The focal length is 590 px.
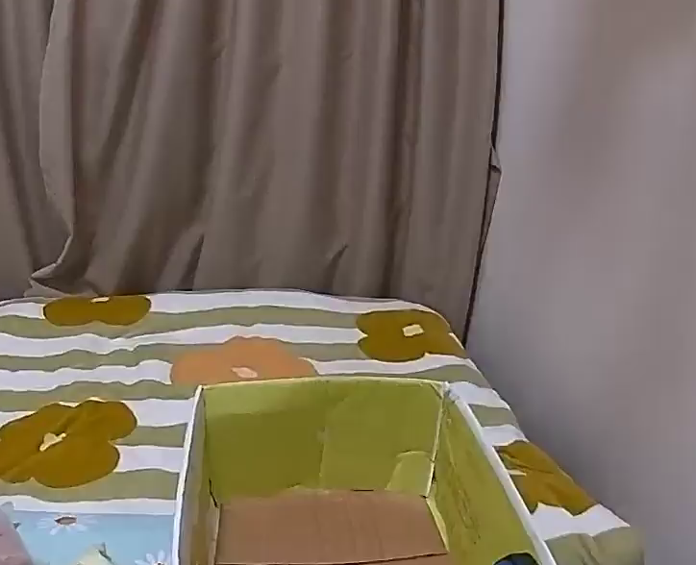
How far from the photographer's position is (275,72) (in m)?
1.464

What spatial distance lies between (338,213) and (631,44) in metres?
0.940

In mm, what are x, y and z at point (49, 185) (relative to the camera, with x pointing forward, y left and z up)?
(1325, 722, 265)

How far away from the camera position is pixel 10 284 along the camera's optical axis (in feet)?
4.980

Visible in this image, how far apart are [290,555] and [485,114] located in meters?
1.322

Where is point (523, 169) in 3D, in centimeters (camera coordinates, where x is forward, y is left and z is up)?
(142.5, -44.3, 29.1)

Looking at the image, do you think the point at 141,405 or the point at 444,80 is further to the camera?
the point at 444,80

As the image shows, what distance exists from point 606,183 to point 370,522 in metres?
0.860

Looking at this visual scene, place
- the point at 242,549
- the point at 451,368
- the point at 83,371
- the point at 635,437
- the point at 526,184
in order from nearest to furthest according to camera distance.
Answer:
the point at 242,549
the point at 635,437
the point at 83,371
the point at 451,368
the point at 526,184

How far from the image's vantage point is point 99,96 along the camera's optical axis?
1.341 m

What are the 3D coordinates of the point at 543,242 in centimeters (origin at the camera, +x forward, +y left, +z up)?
(133.7, -46.0, 10.5)

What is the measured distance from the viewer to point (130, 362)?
116.0 centimetres

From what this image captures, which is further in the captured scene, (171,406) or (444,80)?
(444,80)

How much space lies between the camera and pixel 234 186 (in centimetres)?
152.8

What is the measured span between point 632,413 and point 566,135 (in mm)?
604

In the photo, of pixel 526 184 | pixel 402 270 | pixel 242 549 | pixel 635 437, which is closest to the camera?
pixel 242 549

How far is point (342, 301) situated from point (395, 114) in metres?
0.529

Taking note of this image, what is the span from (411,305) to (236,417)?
102.7 centimetres

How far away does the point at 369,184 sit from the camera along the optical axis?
160.5 cm

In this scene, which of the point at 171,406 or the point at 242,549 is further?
the point at 171,406

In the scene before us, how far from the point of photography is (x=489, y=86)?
1502mm

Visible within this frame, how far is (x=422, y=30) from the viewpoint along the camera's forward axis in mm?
1472

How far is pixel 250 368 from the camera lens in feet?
3.871
